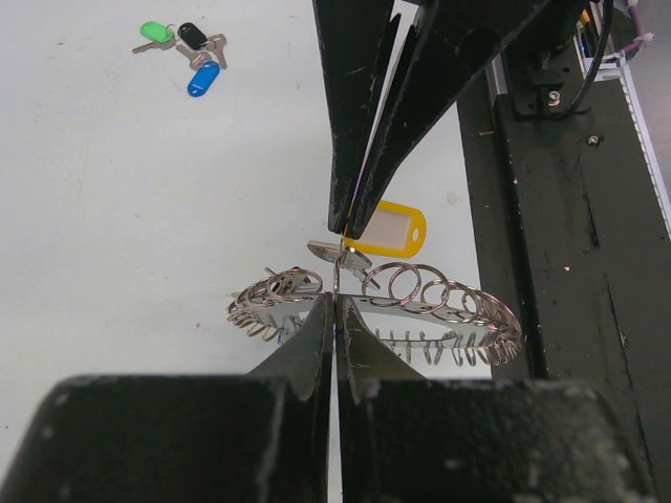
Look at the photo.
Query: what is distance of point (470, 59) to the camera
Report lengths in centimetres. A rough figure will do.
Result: 9 centimetres
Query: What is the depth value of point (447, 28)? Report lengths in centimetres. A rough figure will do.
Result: 8 centimetres
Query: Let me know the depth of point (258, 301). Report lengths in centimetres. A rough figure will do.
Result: 18 centimetres
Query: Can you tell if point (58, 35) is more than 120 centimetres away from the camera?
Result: No
